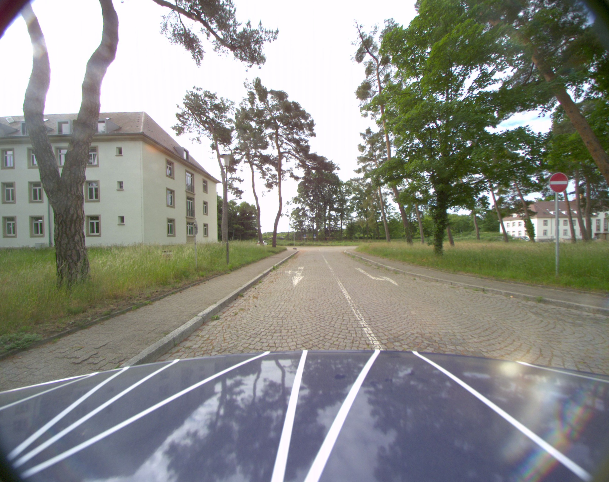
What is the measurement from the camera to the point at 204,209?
109 ft

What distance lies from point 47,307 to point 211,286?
11.9 ft

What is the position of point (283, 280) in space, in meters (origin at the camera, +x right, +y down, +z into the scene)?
(-0.89, 1.53, 8.82)

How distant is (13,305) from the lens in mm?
4216

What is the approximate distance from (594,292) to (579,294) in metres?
0.25

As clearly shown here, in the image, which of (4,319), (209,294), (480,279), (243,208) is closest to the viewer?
(4,319)

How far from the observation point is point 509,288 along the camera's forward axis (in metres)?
6.74

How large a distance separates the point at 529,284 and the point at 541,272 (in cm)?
86

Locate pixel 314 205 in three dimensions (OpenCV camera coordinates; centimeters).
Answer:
(324, -1389, 7850)

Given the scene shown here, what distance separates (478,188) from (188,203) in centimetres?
3124

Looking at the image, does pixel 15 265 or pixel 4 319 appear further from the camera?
pixel 15 265

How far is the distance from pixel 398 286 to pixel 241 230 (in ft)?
254

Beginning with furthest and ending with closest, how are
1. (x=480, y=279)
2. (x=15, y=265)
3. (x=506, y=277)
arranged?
(x=15, y=265) > (x=480, y=279) > (x=506, y=277)

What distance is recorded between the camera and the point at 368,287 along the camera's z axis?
732cm

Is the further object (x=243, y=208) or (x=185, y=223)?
(x=243, y=208)

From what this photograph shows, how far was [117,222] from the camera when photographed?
21.6m

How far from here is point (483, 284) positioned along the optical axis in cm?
725

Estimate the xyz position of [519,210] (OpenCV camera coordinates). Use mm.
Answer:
(45158, -7027, 45133)

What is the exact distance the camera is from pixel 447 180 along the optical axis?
10494 mm

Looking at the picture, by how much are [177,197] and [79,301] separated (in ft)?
86.7

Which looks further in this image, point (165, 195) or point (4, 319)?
point (165, 195)

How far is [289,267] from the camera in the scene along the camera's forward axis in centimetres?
1295

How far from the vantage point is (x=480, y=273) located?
8099 mm
